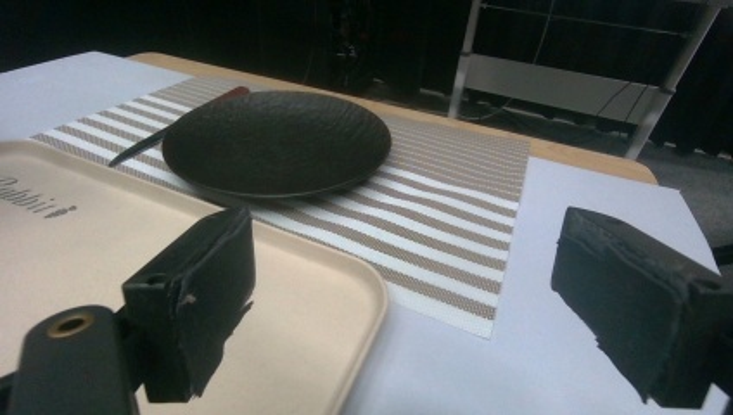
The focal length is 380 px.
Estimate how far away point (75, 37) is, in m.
1.009
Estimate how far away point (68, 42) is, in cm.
99.4
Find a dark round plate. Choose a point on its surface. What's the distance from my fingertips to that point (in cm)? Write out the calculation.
Where the fingertips would meet: pixel (395, 229), depth: about 11.2 cm
Dark round plate: pixel (274, 142), depth: about 37.1 cm
Ahead = object depth - fingertip depth = 37.1 - 11.2 = 25.9 cm
Right of the fingertips: about -9.9 cm
Down from the fingertips: about -7.0 cm
Total distance = sqrt(ahead^2 + right^2 + down^2) = sqrt(25.9^2 + (-9.9)^2 + (-7.0)^2) = 28.6 cm
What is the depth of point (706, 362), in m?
0.063
